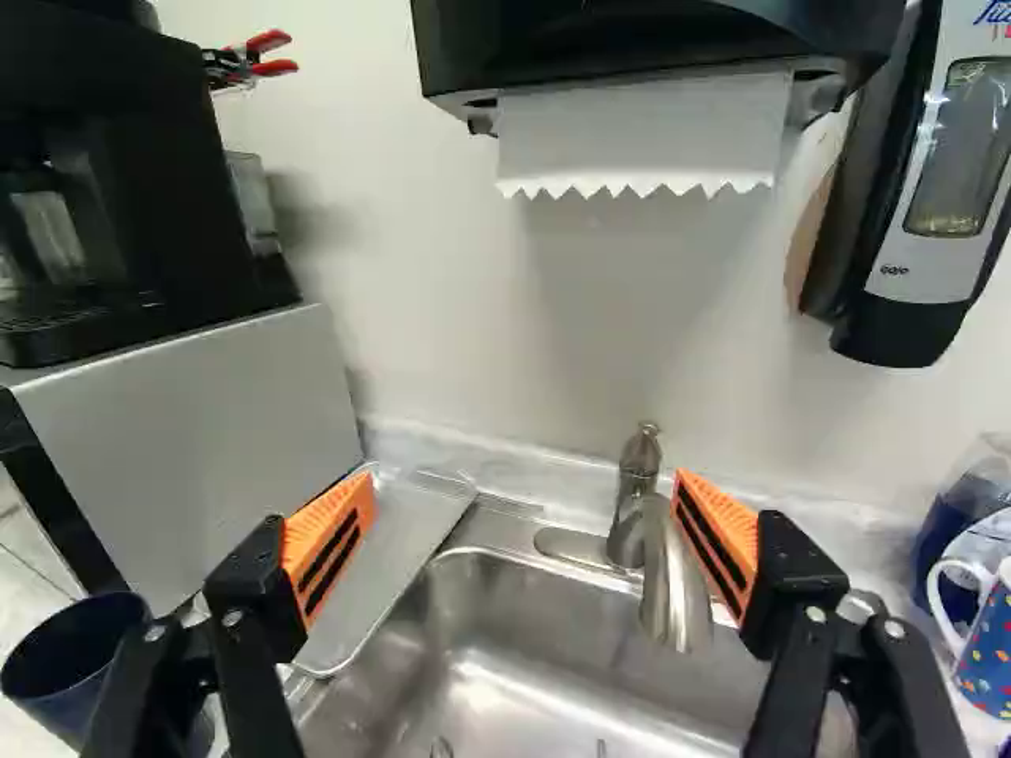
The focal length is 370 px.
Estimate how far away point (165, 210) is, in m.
0.354
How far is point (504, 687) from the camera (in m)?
0.524
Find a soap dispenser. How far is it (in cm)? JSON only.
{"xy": [932, 188], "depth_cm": 26.6}
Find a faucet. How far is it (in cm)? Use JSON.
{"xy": [672, 586], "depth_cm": 25.6}
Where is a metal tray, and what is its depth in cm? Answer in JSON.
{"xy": [387, 577], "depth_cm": 46.9}
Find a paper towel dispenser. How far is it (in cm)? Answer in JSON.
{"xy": [648, 46], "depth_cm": 20.2}
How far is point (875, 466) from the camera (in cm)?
44.0
